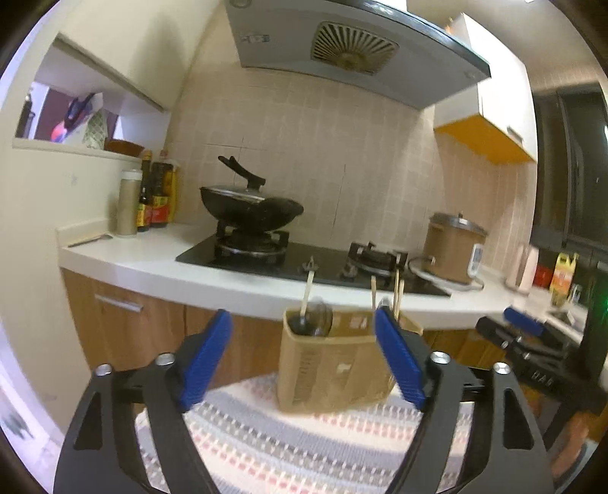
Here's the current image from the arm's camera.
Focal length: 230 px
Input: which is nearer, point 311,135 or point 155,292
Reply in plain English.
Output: From the camera's viewpoint, the closer of point 311,135 and point 155,292 is point 155,292.
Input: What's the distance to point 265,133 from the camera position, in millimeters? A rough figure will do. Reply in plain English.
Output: The estimated depth of point 265,133 from the camera is 886 mm.
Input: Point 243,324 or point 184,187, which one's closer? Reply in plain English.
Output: Looking at point 184,187 and point 243,324, what sits nearer the lens is point 243,324.
